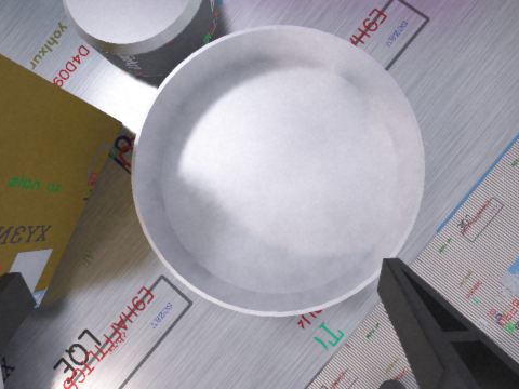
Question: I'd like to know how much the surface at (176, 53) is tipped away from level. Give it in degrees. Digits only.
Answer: 90

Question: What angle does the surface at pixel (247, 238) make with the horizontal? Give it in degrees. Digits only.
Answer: 0

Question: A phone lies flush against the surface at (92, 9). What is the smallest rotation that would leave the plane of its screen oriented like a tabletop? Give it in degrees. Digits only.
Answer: 0

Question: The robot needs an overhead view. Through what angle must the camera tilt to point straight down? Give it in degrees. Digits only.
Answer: 8

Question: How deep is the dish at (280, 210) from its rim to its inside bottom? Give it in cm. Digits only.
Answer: 2.8

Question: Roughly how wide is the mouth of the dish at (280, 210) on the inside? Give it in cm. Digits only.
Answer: 14.3

